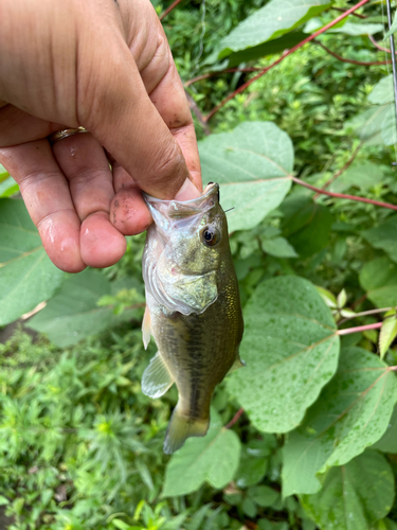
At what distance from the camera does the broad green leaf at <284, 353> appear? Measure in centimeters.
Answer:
26.9 cm or so.
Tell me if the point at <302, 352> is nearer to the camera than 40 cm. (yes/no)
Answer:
Yes
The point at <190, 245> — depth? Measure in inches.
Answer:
Approximately 8.5 in.
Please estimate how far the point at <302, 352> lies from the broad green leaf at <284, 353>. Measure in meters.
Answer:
Just about 0.011 m.
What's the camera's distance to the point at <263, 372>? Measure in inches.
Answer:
I'd estimate 10.4 in.
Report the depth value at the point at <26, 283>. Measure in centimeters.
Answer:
Around 23.2 cm.
